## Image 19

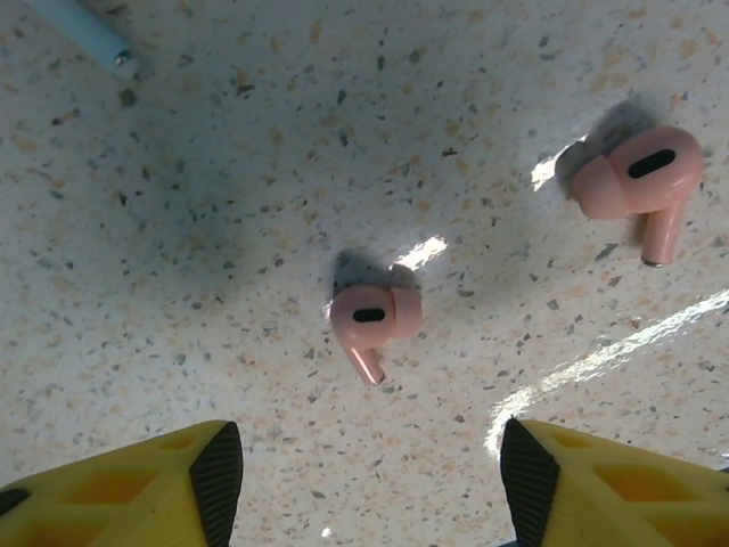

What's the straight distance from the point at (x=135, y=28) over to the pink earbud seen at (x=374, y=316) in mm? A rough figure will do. around 74 millimetres
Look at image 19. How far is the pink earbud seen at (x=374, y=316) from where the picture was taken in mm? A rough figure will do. around 101 millimetres
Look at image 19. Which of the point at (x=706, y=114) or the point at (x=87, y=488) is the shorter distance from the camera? the point at (x=87, y=488)
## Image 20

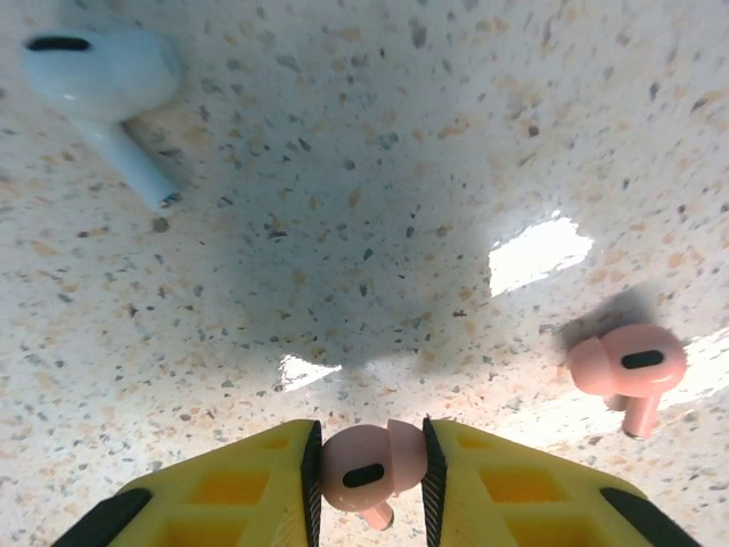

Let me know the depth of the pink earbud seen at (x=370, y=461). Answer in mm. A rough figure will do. around 85 millimetres
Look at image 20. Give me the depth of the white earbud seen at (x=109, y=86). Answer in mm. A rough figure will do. around 71 millimetres
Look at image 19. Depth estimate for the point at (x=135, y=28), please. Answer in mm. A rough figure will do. around 83 millimetres
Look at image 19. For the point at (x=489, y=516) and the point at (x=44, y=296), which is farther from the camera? the point at (x=489, y=516)
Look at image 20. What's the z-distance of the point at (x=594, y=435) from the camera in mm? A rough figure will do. around 113 millimetres
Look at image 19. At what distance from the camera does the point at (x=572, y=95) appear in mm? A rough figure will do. around 86 millimetres
